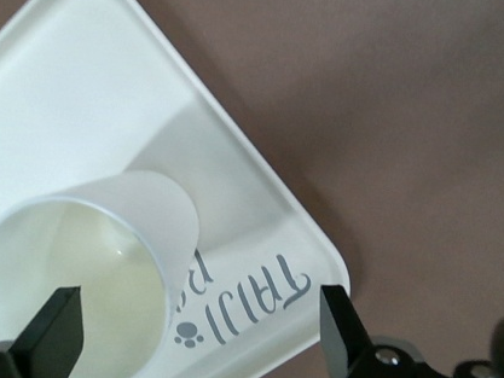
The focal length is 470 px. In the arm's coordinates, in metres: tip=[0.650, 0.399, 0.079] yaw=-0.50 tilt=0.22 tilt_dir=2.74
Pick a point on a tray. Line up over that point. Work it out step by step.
Tray: pixel (79, 93)
Going straight down, the gripper lands at: (240, 226)
Error right in the image: about -0.084 m
Error up in the image: about 0.067 m
Image right, in the arm's axes = (cos(yaw), sin(yaw)) = (cos(-0.50), sin(-0.50)) = (0.878, -0.479)
Image up, in the arm's axes = (-sin(yaw), cos(yaw)) = (0.479, 0.878)
Move = error right * image right + error up * image up = -0.084 * (0.878, -0.479) + 0.067 * (0.479, 0.878) = (-0.042, 0.099) m
New position = tip + move = (0.650, 0.399) + (-0.042, 0.099) = (0.608, 0.498) m
Length of the move = sqrt((-0.042)^2 + 0.099^2) = 0.108 m
Lined up before the move (within 0.02 m)? 0.108 >= 0.02, so no
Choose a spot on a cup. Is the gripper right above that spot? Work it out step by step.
Cup: pixel (116, 236)
Going straight down, the gripper lands at: (240, 226)
Error right in the image: about -0.066 m
Error up in the image: about -0.008 m
Image right, in the arm's axes = (cos(yaw), sin(yaw)) = (cos(-0.50), sin(-0.50)) = (0.878, -0.479)
Image up, in the arm's axes = (-sin(yaw), cos(yaw)) = (0.479, 0.878)
Move = error right * image right + error up * image up = -0.066 * (0.878, -0.479) + (-0.008) * (0.479, 0.878) = (-0.062, 0.025) m
New position = tip + move = (0.650, 0.399) + (-0.062, 0.025) = (0.588, 0.424) m
Length of the move = sqrt((-0.062)^2 + 0.025^2) = 0.067 m
Lined up (within 0.02 m)? 0.067 >= 0.02, so no
